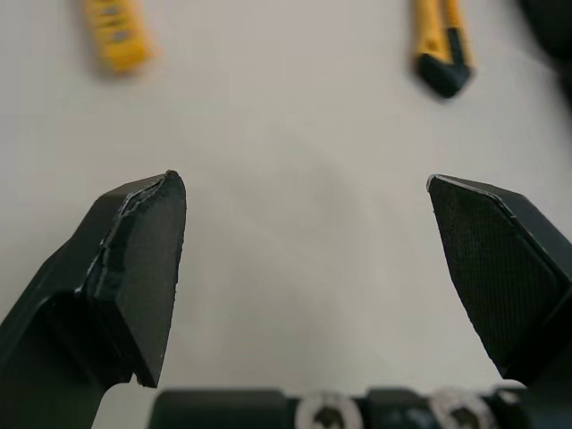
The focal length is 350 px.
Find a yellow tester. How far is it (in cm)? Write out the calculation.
Position in the image: (121, 42)
Edge pixels: (94, 41), (141, 22)
Apparent span = √((141 − 94)² + (41 − 22)²) = 51 px
Actual span ≈ 2.1 cm
Depth = focal length × actual span / apparent span = 350 × 2.1 / 51 = 14.4 cm
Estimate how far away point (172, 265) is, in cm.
8.1
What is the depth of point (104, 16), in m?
0.15
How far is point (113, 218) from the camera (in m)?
0.06
